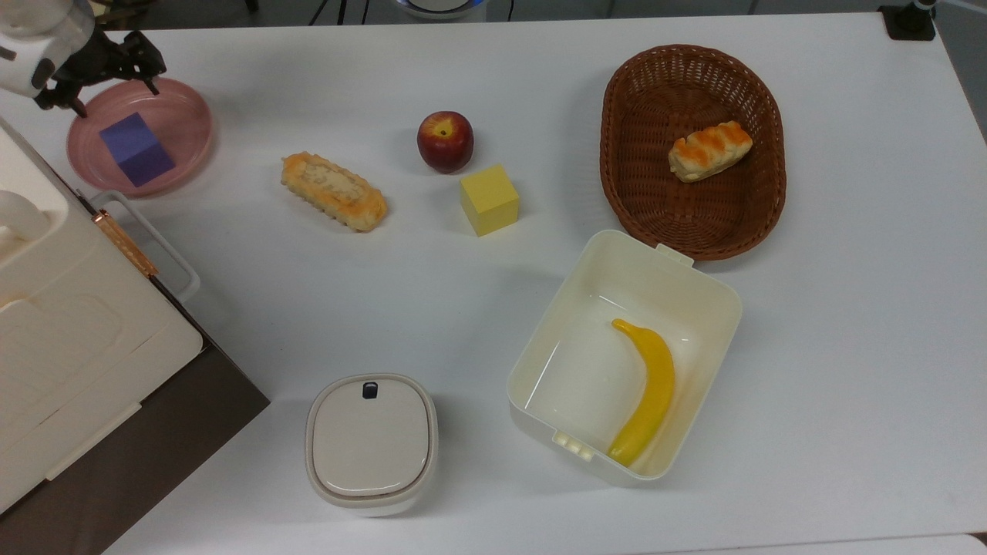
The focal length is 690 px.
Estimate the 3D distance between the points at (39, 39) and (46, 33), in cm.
1.1
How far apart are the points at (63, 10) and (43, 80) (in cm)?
7.6
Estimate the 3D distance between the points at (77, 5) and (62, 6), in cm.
2.1
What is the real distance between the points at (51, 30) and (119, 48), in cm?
12.6
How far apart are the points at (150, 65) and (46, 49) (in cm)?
15.7
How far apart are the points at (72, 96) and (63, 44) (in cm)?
14.5
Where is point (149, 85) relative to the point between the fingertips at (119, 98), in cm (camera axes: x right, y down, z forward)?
4.9, -1.2, -1.9
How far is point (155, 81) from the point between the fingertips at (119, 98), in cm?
5.8
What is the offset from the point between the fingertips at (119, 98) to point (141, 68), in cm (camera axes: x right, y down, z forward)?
4.9, -2.7, -3.9
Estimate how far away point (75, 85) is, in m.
0.797
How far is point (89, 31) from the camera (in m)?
0.719
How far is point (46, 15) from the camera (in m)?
0.659
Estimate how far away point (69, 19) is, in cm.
68.2
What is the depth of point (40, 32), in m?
0.668
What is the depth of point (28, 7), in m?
0.640
